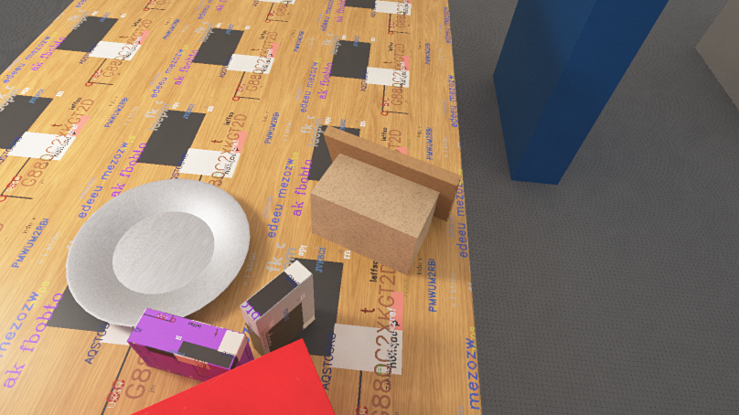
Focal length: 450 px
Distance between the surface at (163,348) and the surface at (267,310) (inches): 4 in
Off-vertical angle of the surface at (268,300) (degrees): 90 degrees
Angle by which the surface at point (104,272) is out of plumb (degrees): 68 degrees
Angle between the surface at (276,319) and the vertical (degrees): 0 degrees
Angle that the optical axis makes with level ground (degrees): 52 degrees
